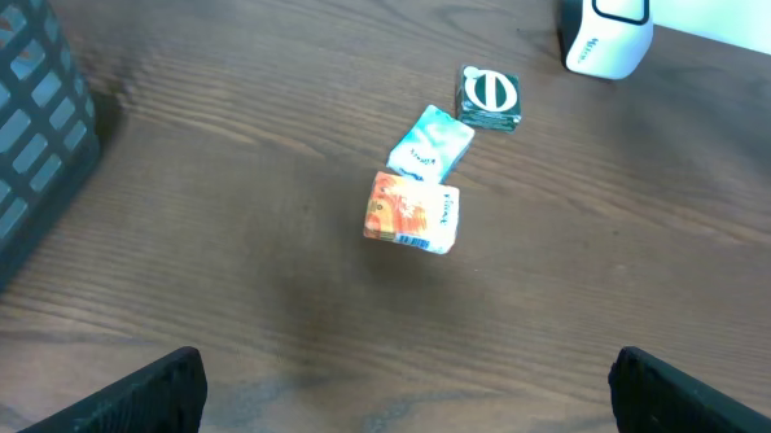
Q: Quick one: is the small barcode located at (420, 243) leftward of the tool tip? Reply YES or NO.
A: NO.
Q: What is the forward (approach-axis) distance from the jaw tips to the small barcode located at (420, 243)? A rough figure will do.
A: The axial distance from the jaws to the small barcode located at (420, 243) is 0.23 m.
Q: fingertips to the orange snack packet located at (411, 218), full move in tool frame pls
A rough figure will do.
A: Using the gripper's own axes, the move from the fingertips to the orange snack packet located at (411, 218) is 0.01 m right, 0.07 m down and 0.24 m forward.
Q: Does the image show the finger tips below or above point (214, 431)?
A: The finger tips appear above point (214, 431) in the image.
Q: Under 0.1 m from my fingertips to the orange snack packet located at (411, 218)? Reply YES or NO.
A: NO.
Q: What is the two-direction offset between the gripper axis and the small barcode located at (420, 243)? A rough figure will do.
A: The in-plane displacement from the gripper axis to the small barcode located at (420, 243) amounts to 0.01 m right and 0.09 m down.
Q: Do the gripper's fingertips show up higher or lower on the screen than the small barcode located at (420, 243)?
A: The gripper's fingertips are lower in the picture.
